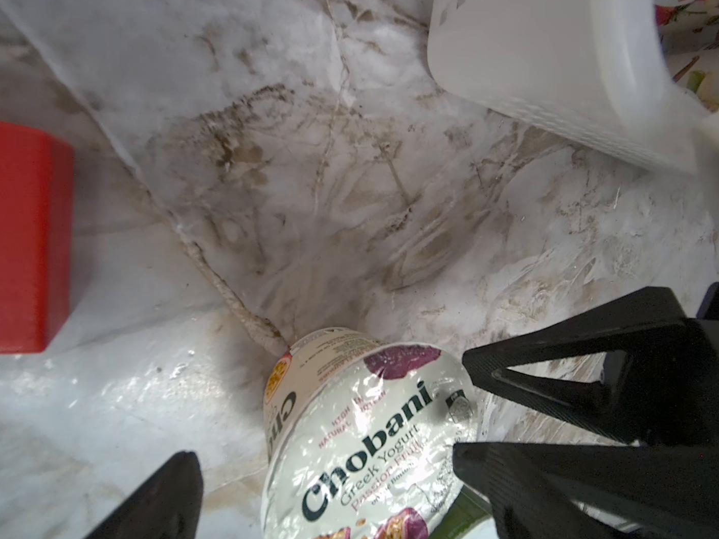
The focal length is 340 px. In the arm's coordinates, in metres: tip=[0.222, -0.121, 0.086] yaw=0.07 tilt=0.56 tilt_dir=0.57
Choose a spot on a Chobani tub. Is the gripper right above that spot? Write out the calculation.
Chobani tub: at (368, 407)
Going straight down, the gripper lands at: (318, 427)
Gap right in the image ≈ 0.019 m
Gap up in the image ≈ 0.001 m
Image right, in the arm's axes = (cos(yaw), sin(yaw)) = (cos(0.07), sin(0.07)) = (0.998, 0.070)
Image up, in the arm's axes = (-sin(yaw), cos(yaw)) = (-0.070, 0.998)
Move = gap right × image right + gap up × image up = 0.019 × (0.998, 0.070) + 0.001 × (-0.070, 0.998) = (0.019, 0.002) m
Goal = tip + move = (0.222, -0.121) + (0.019, 0.002) = (0.241, -0.119) m
Length of the move = √(0.019² + 0.002²) = 0.019 m
Lined up (within 0.02 m)? 0.019 < 0.02, so yes
